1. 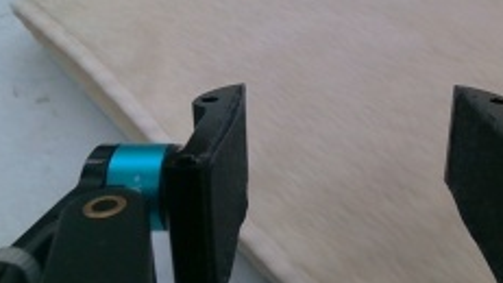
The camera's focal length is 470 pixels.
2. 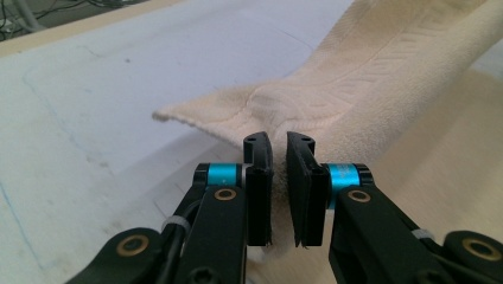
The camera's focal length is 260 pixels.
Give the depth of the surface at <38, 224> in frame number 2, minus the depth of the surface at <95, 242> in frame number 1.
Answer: 10.0 cm
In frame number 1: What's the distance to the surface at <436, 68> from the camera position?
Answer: 18.5 cm
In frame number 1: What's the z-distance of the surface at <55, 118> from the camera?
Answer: 20.1 cm
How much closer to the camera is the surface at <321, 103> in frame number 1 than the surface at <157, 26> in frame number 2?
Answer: 15.8 cm
